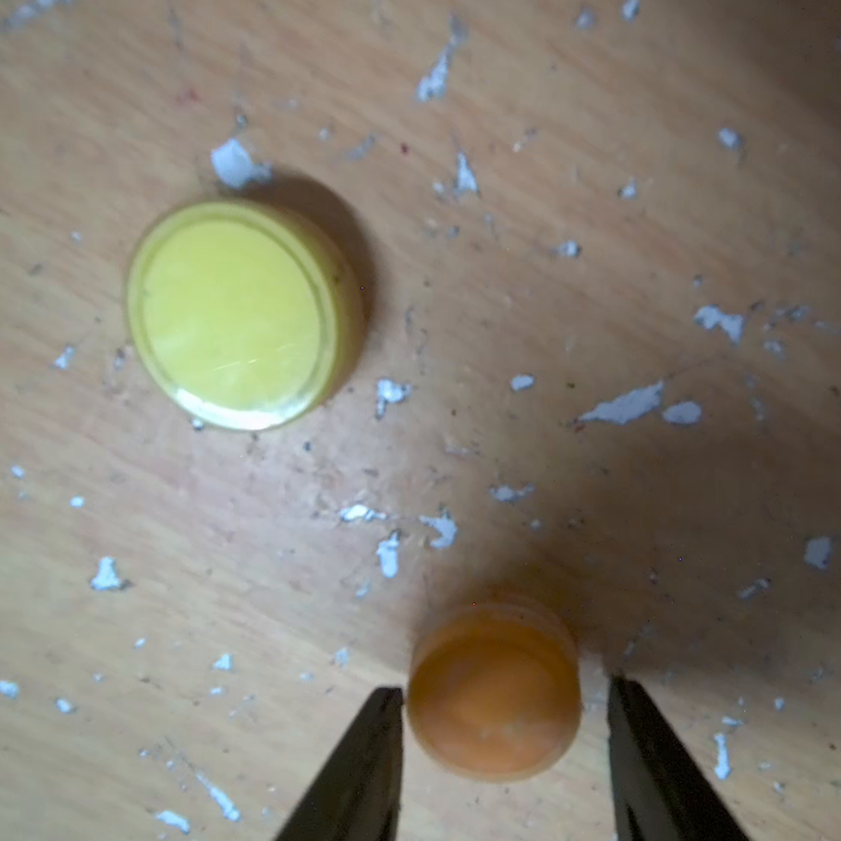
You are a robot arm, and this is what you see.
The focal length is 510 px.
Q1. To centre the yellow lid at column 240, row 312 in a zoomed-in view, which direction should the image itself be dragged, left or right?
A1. Right.

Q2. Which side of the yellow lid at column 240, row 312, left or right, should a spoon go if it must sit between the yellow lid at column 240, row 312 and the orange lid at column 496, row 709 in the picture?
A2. Right.

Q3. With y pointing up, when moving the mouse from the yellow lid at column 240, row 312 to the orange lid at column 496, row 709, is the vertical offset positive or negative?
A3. Negative.

